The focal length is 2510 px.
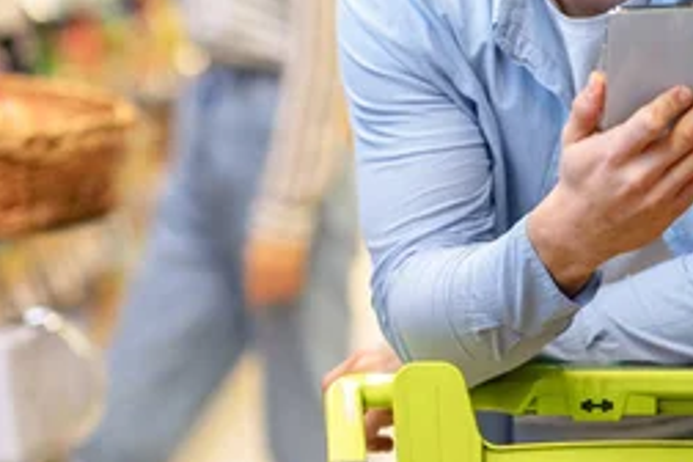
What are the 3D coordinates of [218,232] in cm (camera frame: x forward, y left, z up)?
(487, 25, 0)

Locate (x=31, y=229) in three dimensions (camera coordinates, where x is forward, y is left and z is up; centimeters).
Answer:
(355, 44, 0)

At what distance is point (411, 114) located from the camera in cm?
234

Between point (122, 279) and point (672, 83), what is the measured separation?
19.8 ft

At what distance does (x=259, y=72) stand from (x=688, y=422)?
2493mm

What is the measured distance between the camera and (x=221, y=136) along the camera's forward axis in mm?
4834

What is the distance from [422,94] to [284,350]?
2.53 metres

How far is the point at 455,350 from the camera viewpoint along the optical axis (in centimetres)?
223

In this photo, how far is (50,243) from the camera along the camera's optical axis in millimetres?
6969

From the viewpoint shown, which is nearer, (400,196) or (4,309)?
(400,196)

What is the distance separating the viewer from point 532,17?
2.33 m

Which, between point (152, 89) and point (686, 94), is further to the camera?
point (152, 89)

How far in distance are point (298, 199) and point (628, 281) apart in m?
2.27

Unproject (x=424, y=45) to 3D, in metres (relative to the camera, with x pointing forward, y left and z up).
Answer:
(2.34, -0.07, 0.17)

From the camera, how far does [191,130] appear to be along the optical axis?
193 inches

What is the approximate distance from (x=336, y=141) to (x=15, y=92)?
1.01 metres

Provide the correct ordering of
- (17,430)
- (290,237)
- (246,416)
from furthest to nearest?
(246,416)
(290,237)
(17,430)

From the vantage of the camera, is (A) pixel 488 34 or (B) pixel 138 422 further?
(B) pixel 138 422

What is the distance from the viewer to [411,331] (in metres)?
2.26

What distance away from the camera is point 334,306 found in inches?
190

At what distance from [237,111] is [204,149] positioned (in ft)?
0.34

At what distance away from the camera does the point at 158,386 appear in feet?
15.7

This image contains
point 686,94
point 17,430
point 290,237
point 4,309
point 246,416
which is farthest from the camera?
point 246,416
